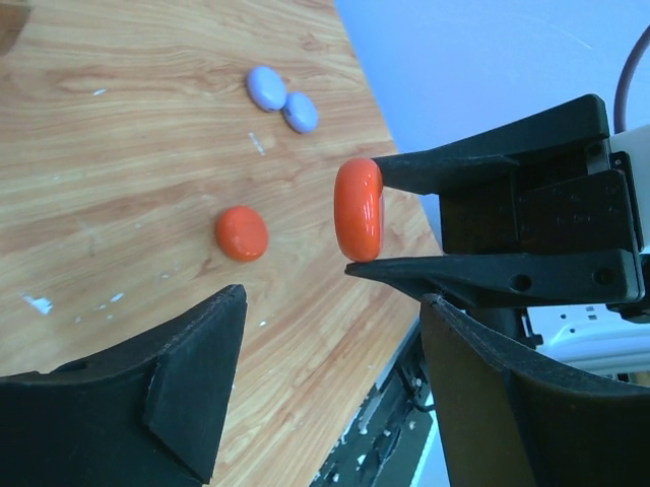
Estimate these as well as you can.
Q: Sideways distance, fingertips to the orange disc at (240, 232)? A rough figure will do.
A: Left by 78 mm
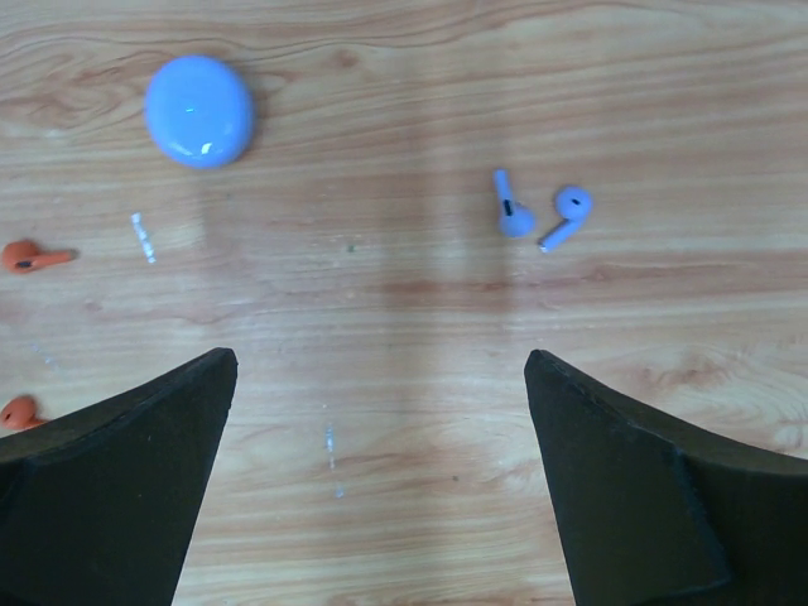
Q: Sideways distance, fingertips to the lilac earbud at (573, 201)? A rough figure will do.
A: Right by 87 mm
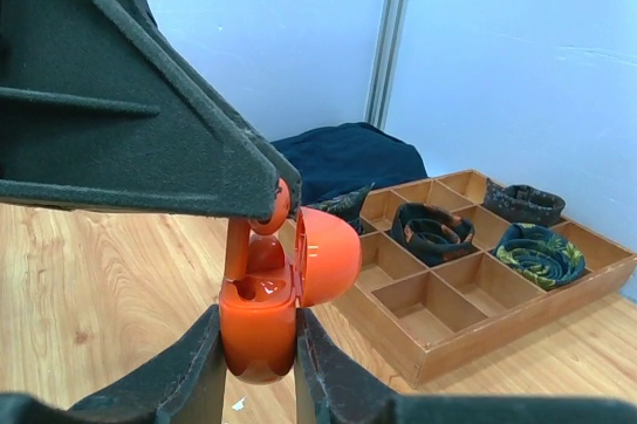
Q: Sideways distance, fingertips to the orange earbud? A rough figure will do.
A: Right by 2 mm
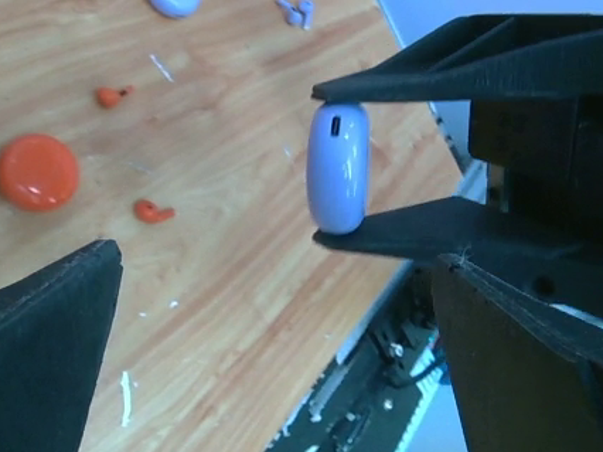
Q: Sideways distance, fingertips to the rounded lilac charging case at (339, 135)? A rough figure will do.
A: Right by 21 mm
